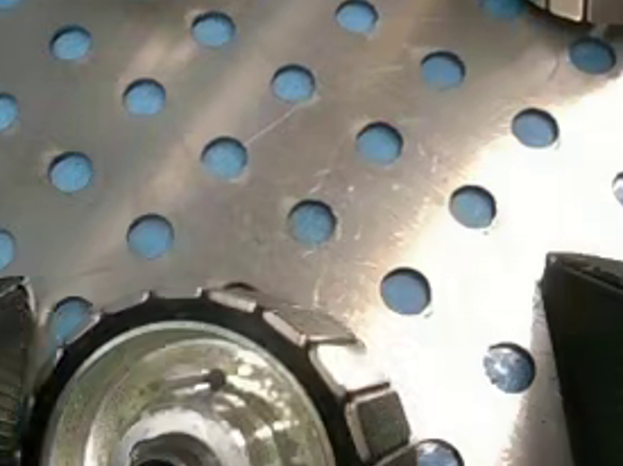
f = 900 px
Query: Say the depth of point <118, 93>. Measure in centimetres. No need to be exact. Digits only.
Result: 13
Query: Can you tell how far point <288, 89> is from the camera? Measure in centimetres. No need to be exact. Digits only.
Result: 13
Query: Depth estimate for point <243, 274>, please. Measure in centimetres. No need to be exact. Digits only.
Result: 11
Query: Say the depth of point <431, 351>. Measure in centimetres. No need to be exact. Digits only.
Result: 11
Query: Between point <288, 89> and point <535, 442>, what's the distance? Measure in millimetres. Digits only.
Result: 57
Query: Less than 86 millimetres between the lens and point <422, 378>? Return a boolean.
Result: false
